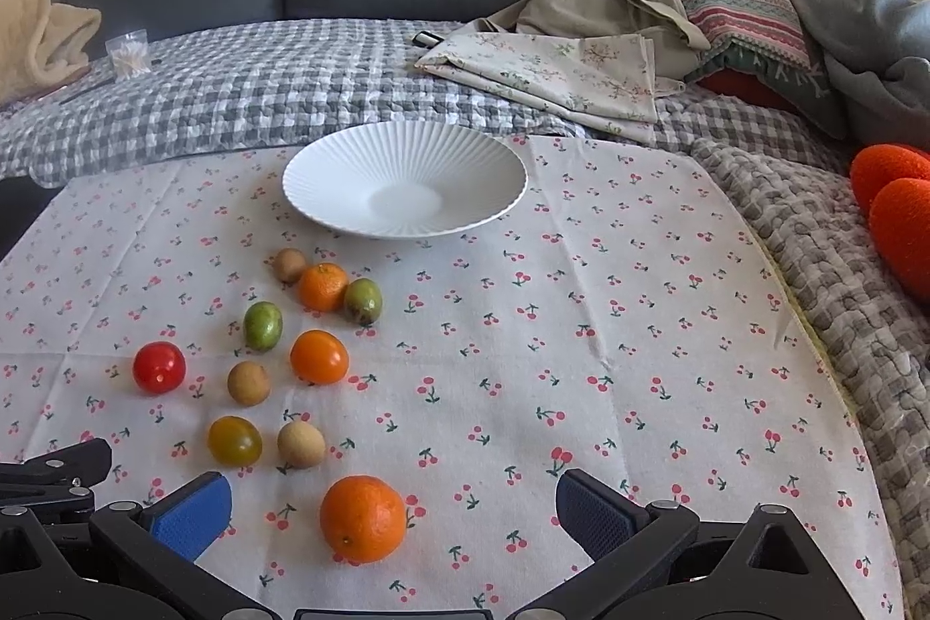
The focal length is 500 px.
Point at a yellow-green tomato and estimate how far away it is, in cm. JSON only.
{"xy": [235, 442], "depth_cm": 27.1}
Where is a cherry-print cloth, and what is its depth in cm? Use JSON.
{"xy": [595, 307], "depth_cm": 35.8}
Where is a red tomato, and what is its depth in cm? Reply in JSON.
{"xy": [158, 366], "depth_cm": 30.4}
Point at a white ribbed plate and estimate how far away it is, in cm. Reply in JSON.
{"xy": [405, 180], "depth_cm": 47.1}
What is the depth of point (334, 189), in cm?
44.3
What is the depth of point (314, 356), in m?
0.309
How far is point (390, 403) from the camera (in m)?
0.307
